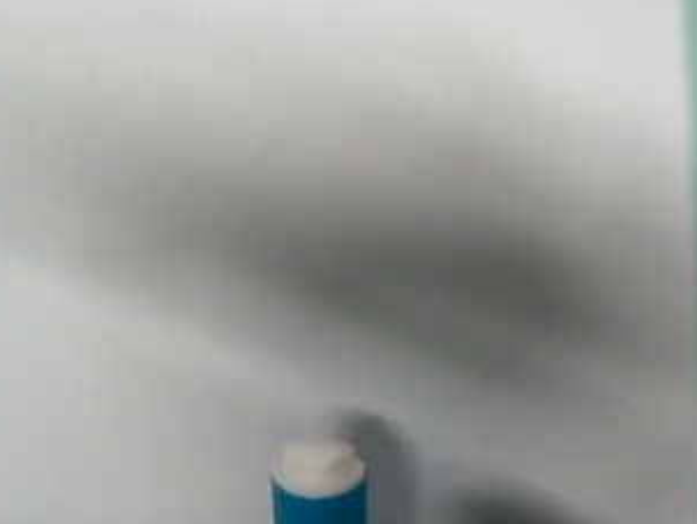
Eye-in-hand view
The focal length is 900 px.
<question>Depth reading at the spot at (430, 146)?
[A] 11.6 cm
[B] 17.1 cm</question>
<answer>B</answer>
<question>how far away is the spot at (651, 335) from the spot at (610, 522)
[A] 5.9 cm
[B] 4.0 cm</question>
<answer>B</answer>
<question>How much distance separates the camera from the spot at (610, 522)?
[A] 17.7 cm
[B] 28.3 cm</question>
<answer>A</answer>
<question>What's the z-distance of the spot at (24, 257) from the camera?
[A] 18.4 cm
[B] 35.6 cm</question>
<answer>A</answer>
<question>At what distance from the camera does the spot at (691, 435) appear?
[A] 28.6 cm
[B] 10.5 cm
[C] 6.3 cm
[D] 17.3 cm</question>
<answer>D</answer>
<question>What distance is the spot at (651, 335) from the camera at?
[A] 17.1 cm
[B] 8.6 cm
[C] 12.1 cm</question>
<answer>A</answer>
